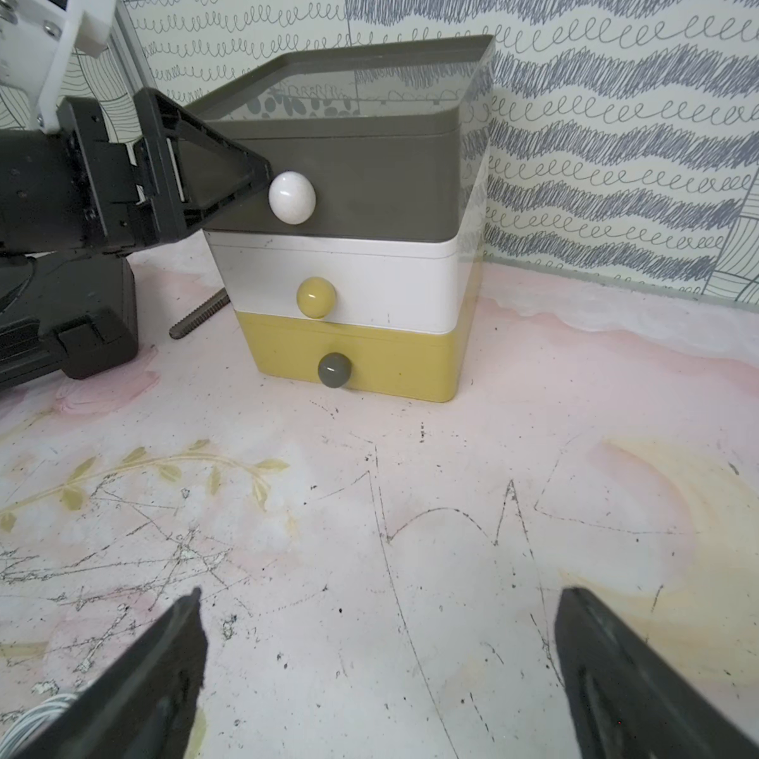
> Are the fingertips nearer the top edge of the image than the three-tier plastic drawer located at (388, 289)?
No.
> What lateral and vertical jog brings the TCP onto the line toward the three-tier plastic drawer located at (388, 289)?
Right: 0.5 cm, up: 0.0 cm.
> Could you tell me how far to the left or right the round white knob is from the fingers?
Left: 5.4 cm.
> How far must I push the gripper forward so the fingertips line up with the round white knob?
21.1 cm.
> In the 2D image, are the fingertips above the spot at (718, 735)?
Yes.
